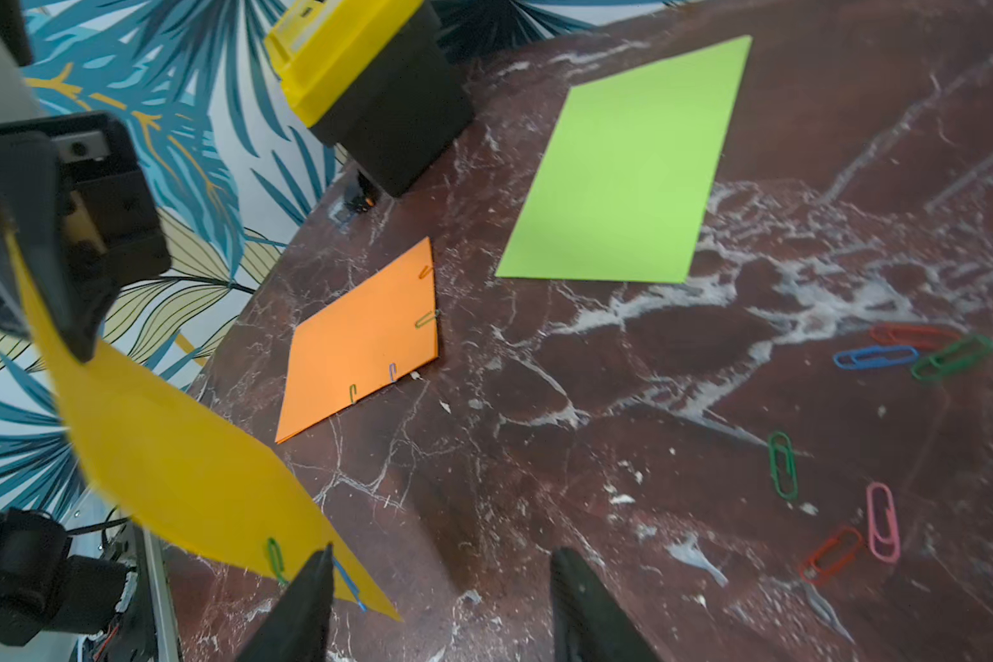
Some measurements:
The orange document at (361, 345) is at a depth of 17.5 inches.
Projected onto the approach axis, the distance from the fingertips to the lime green document at (627, 165) comes to 11.8 inches.
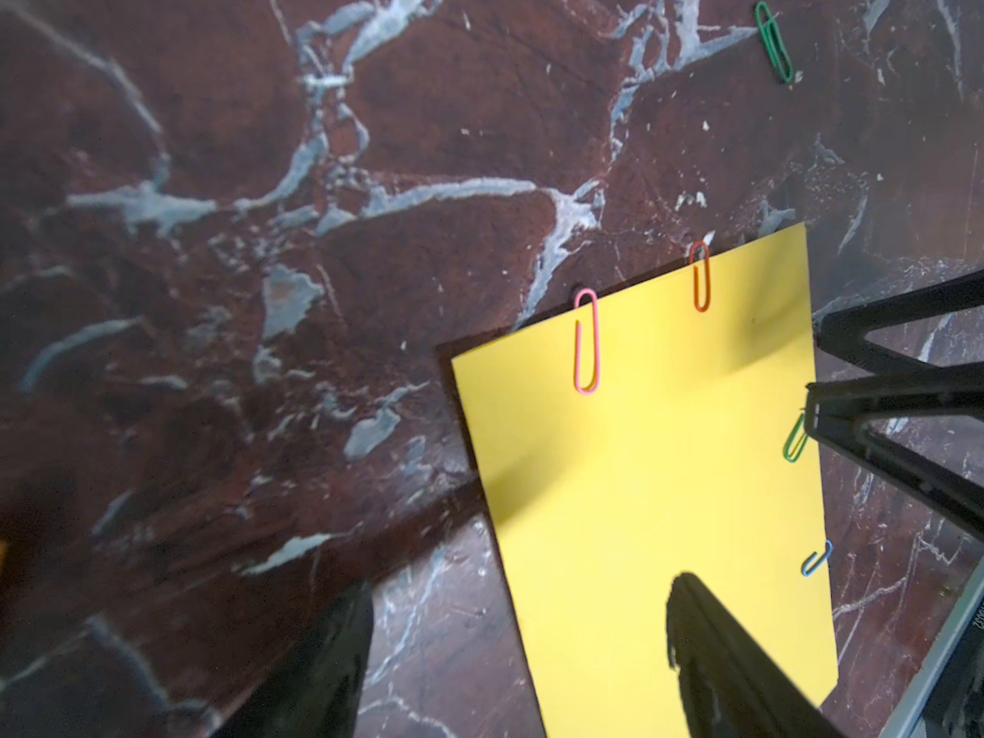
The blue paperclip at (813, 560) is at a depth of 8.0 inches.
